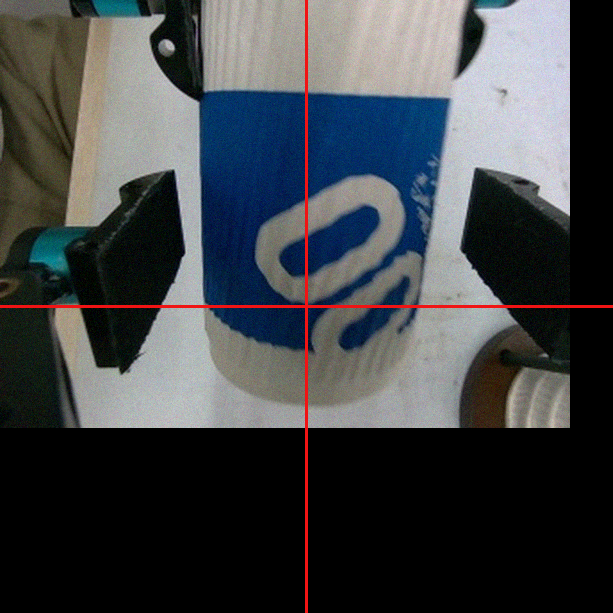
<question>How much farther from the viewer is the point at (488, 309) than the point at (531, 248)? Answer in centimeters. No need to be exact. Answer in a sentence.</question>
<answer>The range offset of the point at (488, 309) beyond the point at (531, 248) is 15 centimetres.</answer>
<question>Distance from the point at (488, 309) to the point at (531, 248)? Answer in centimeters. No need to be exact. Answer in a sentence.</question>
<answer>The straight-line distance between the point at (531, 248) and the point at (488, 309) is 17 centimetres.</answer>
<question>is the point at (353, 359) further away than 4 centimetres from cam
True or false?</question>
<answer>true</answer>
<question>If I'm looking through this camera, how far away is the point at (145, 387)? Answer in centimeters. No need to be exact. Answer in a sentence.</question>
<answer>In this image, the depth of the point at (145, 387) is roughly 19 centimetres.</answer>
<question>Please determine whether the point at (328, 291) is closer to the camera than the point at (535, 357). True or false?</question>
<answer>true</answer>
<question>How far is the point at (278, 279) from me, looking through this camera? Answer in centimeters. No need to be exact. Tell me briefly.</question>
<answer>The point at (278, 279) sits 8 centimetres from the camera.</answer>
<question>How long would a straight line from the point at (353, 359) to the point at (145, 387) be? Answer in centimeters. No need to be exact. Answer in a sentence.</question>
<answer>A straight line from the point at (353, 359) to the point at (145, 387) would be 14 centimetres long.</answer>
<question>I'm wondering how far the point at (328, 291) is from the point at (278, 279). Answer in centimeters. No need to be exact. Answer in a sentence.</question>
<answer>Taking depth into account, the point at (278, 279) and the point at (328, 291) are 1 centimetre apart.</answer>
